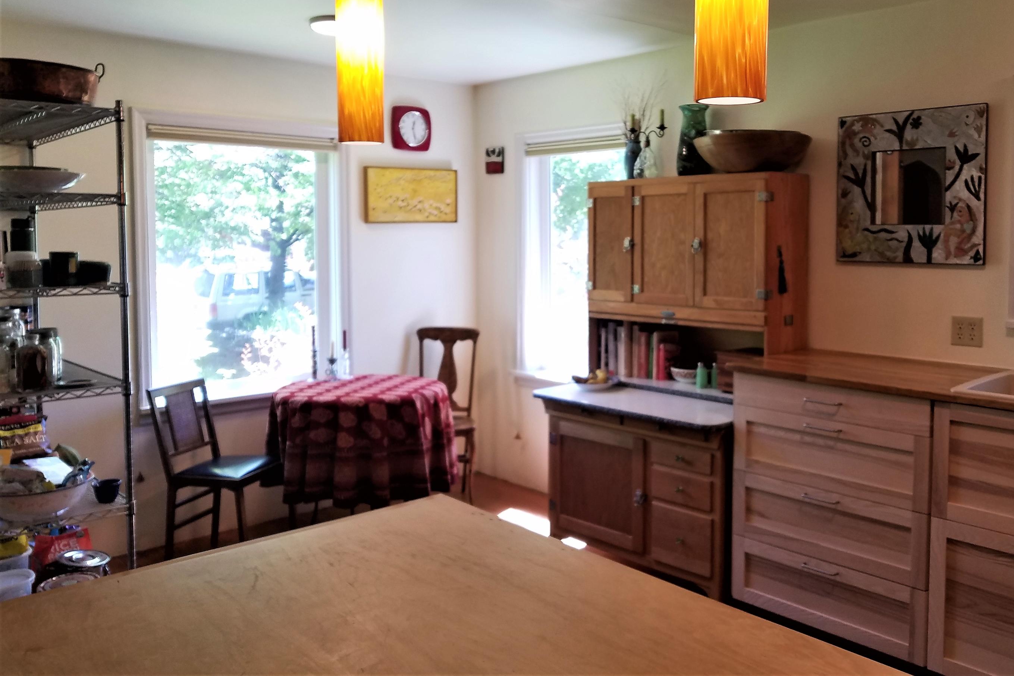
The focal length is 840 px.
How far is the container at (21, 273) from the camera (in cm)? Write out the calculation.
Opposite edges: (6, 273), (42, 273)
Physical size ≈ 10.9 cm
Apparent size = 42 − 6 = 36 px
Distance from the camera = focal length × physical size / apparent size = 840 × 10.9 / 36 = 254.3 cm
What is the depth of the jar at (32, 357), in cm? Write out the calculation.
Opposite edges: (32, 332), (35, 390)
Physical size ≈ 18.2 cm
Apparent size = √((35 − 32)² + (390 − 332)²) = 58 px
Distance from the camera = focal length × physical size / apparent size = 840 × 18.2 / 58 = 263.6 cm
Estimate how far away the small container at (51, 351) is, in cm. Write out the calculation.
Opposite edges: (36, 328), (61, 380)
Physical size ≈ 18.9 cm
Apparent size = √((61 − 36)² + (380 − 328)²) = 58 px
Distance from the camera = focal length × physical size / apparent size = 840 × 18.9 / 58 = 273.7 cm
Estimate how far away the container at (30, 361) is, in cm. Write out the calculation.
Opposite edges: (31, 332), (34, 390)
Physical size ≈ 18.1 cm
Apparent size = √((34 − 31)² + (390 − 332)²) = 58 px
Distance from the camera = focal length × physical size / apparent size = 840 × 18.1 / 58 = 262.1 cm
